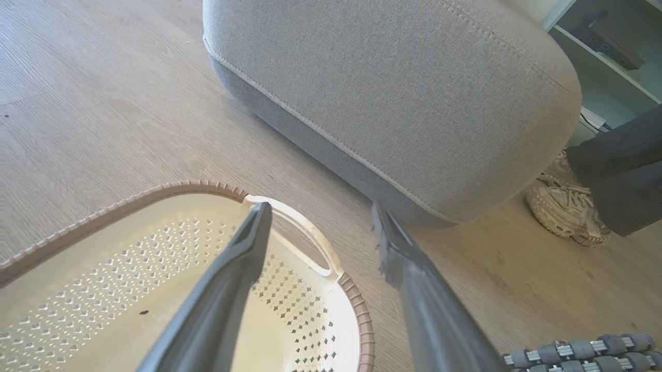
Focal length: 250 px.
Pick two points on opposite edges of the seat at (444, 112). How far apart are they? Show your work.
True size ≈ 48.3 cm
Edges: (253, 112), (579, 112)
Size in pixels = 579 - 253 = 326 px
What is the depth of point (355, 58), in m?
0.33
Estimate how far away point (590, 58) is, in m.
1.16
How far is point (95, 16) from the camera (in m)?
0.55
